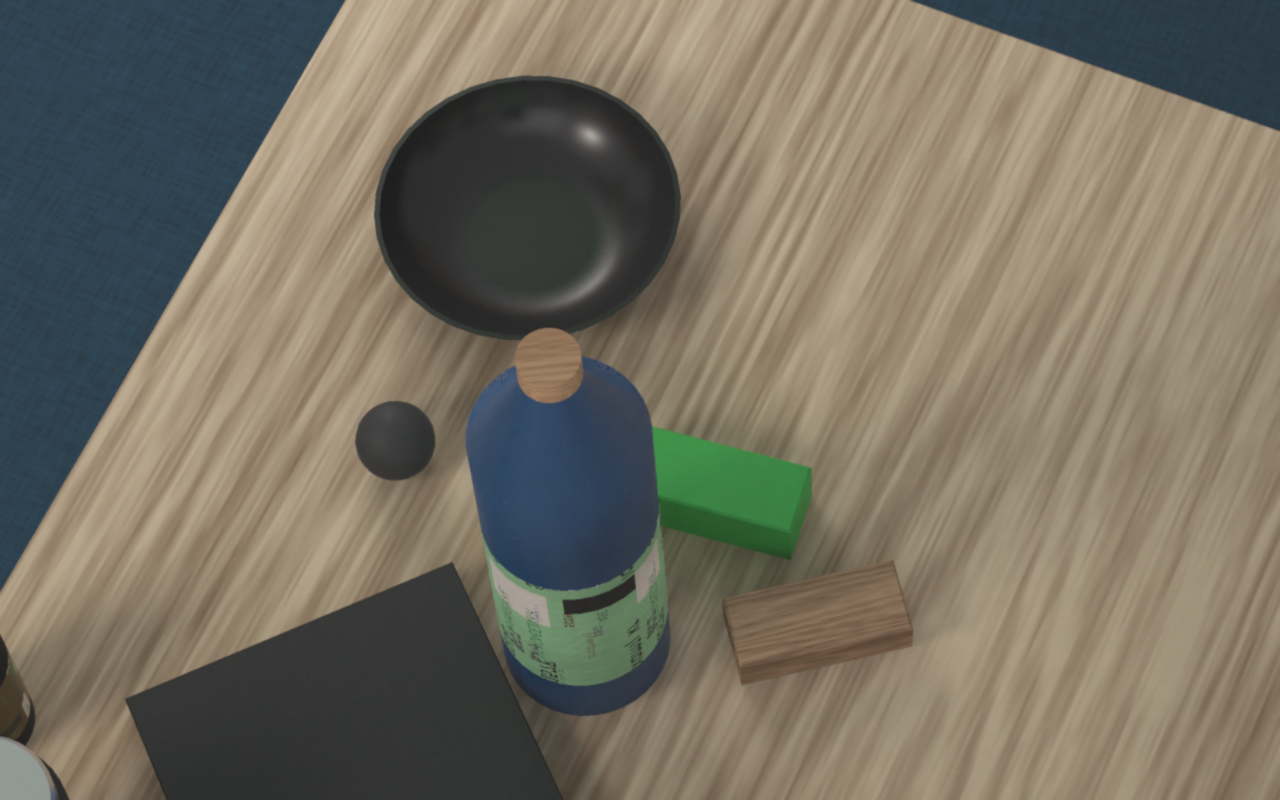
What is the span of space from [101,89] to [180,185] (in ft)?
0.367

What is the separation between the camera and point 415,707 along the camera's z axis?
75.70 inches

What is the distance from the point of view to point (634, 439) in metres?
1.737

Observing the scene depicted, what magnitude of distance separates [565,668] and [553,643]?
0.098 feet

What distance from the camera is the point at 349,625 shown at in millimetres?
1946

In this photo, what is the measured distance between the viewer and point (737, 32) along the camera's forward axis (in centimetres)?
213.1

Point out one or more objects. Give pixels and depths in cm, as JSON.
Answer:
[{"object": "bowl", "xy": [527, 207], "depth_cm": 207.9}]

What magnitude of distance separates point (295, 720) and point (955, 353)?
0.410 metres

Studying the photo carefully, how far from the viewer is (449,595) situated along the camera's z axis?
1951mm

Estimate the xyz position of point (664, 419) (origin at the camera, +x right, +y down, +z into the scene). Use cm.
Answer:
(1.3, 1.1, 201.8)

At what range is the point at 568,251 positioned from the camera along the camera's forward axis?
206.4cm

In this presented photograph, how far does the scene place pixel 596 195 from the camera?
2.080m

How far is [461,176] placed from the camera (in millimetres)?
2085

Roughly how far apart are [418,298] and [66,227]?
92.3 cm

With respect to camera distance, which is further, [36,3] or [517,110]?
[36,3]

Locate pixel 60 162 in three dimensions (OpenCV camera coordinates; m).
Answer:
(-0.450, -0.184, 2.907)

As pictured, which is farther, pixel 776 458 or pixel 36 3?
pixel 36 3

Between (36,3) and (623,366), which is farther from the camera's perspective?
(36,3)
